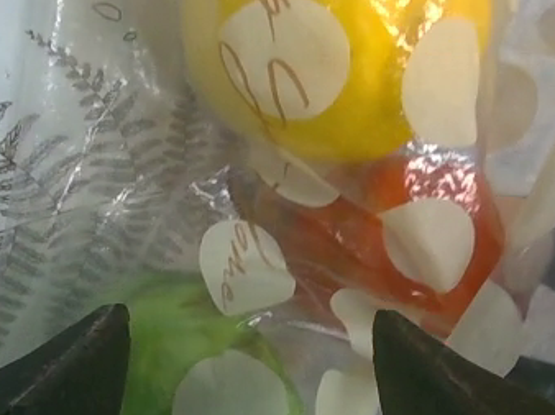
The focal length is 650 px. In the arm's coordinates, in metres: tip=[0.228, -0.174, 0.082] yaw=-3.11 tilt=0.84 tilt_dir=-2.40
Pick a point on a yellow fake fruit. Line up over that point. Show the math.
Yellow fake fruit: at (335, 38)
Where the gripper would land: (213, 299)
Offset right in the picture ≈ 0.019 m
Offset up in the picture ≈ 0.061 m
Picture right, in the arm's axes = (cos(yaw), sin(yaw)) = (cos(-3.11), sin(-3.11)) = (-1.000, -0.032)
Picture up, in the arm's axes = (-sin(yaw), cos(yaw)) = (0.032, -1.000)
Move = offset right × picture right + offset up × picture up = 0.019 × (-1.000, -0.032) + 0.061 × (0.032, -1.000) = (-0.017, -0.062) m
Target = tip + move = (0.228, -0.174) + (-0.017, -0.062) = (0.211, -0.236) m
Length of the move = √((-0.017)² + (-0.062)²) = 0.064 m
Already lined up (within 0.02 m)? 0.064 ≥ 0.02, so no
